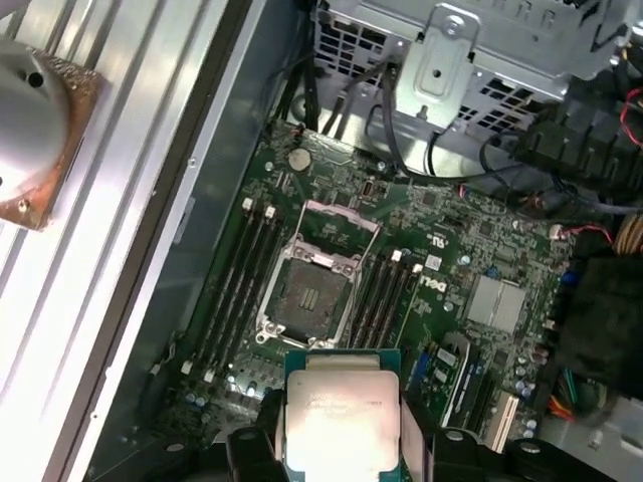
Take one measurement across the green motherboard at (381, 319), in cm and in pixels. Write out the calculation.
Real size ≈ 30.9 cm
Opposite edges: (209, 274), (544, 362)
Size in pixels = √((544 - 209)² + (362 - 274)²) = 346 px
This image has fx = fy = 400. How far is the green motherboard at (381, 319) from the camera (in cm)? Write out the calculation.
Distance = focal length × real size / size in pixels = 400 × 30.9 / 346 = 35.7 cm
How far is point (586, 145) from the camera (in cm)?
29.2
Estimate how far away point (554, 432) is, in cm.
34.1
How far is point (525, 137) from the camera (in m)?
0.304
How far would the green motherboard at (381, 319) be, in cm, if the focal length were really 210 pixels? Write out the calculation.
Distance = focal length × real size / size in pixels = 210 × 30.9 / 346 = 18.8 cm
